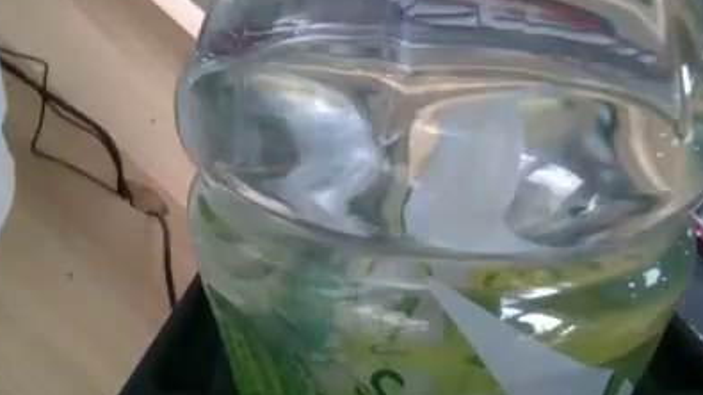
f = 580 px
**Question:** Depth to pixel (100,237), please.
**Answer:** 40.0 centimeters

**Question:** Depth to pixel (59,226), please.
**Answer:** 38.0 centimeters

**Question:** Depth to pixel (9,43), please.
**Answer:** 53.2 centimeters

